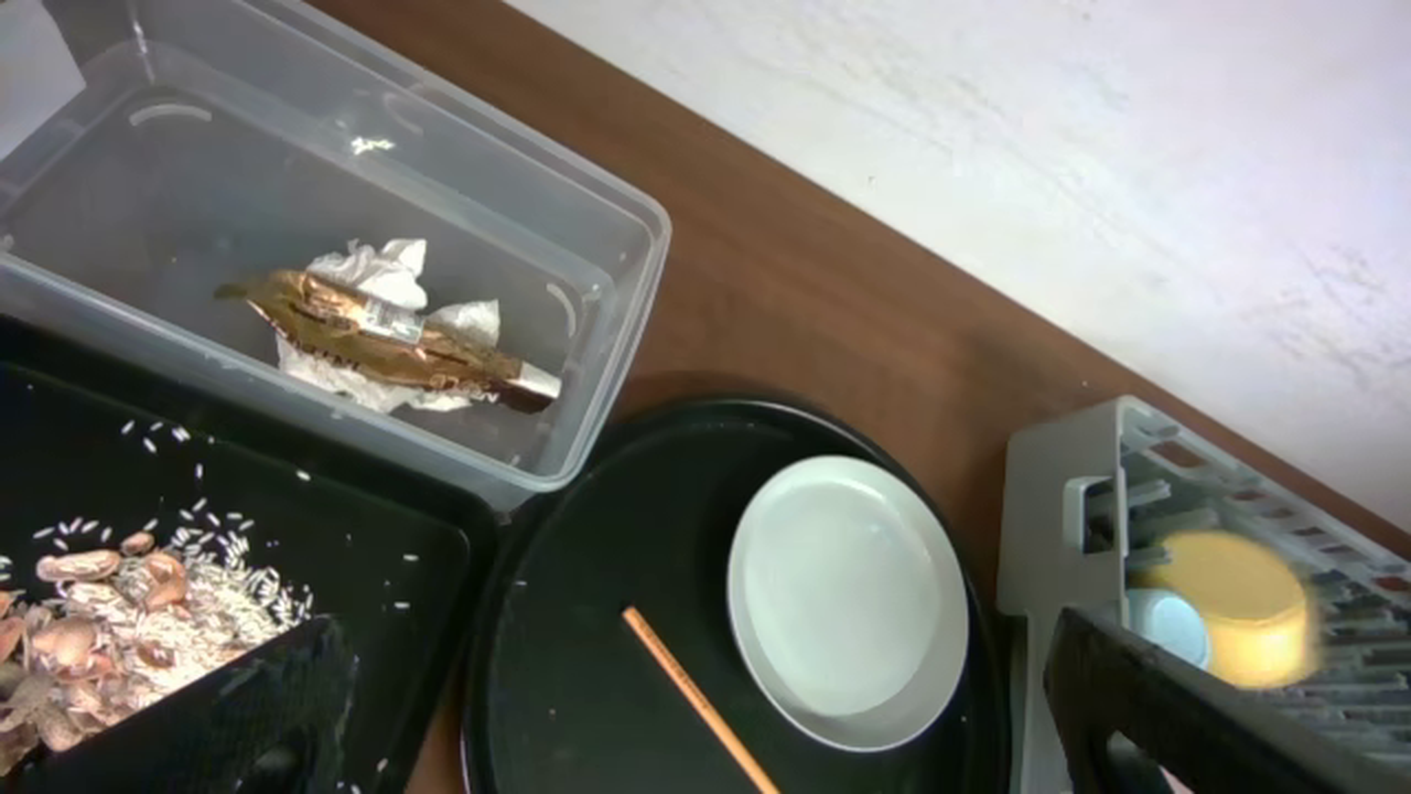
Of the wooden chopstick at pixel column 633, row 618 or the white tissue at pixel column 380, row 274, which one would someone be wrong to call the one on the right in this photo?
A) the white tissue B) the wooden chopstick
A)
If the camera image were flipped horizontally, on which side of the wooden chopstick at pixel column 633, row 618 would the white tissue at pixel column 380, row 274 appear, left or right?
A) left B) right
B)
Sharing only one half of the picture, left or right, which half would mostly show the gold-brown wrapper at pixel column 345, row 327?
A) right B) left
B)
